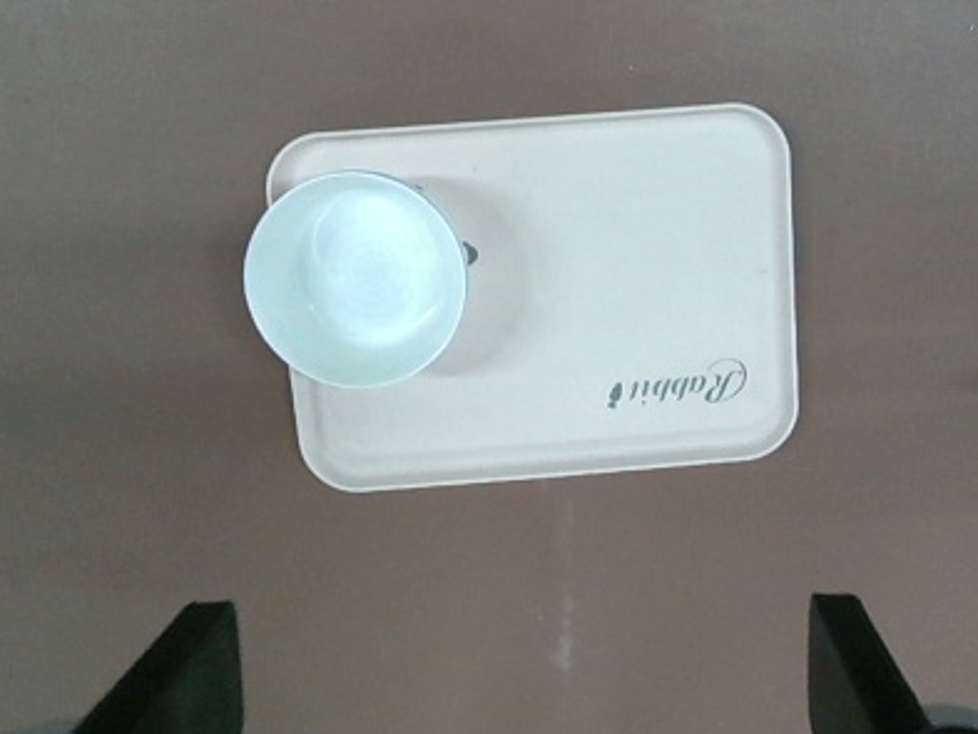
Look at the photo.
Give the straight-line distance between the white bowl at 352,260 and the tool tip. 41.8 cm
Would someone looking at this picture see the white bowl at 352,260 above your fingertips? yes
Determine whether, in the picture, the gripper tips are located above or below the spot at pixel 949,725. above
